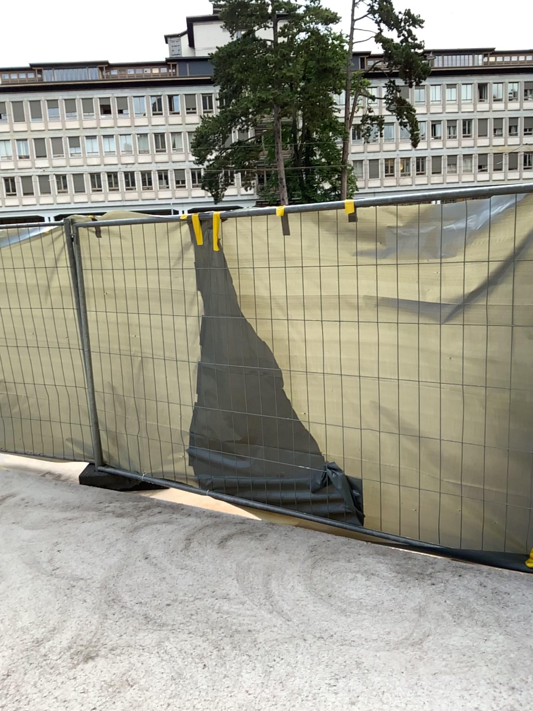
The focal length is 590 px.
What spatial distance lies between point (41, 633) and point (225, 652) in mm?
818

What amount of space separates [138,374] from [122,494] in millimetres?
868

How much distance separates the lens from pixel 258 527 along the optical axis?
335cm

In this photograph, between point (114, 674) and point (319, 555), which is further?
point (319, 555)

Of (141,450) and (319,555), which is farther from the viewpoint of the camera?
(141,450)

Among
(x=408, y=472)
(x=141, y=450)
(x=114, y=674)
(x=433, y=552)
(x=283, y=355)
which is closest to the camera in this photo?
(x=114, y=674)

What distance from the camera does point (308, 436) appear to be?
361 centimetres

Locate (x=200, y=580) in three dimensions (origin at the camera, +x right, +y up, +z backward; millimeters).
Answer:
(-323, -1082, -2820)

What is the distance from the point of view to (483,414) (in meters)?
2.95

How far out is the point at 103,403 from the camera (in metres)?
4.55

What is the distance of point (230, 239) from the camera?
3.48 m

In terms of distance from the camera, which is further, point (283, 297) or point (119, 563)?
point (283, 297)

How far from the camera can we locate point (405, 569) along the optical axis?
279 centimetres

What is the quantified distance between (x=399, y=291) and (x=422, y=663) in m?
1.70

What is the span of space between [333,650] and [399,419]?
137 cm

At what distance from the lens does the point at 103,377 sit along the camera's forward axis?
15.0 feet

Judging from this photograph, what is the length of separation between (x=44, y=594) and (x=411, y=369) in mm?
2138

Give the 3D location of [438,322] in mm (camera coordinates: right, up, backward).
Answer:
(854, 156, -2953)

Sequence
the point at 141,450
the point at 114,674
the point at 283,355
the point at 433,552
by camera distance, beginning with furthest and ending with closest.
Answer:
the point at 141,450, the point at 283,355, the point at 433,552, the point at 114,674

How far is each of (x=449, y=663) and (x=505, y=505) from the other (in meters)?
1.03

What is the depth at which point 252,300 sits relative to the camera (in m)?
3.56

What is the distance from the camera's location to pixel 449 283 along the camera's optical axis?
284cm

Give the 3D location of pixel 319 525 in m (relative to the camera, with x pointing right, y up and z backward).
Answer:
(0.30, -0.99, -3.42)
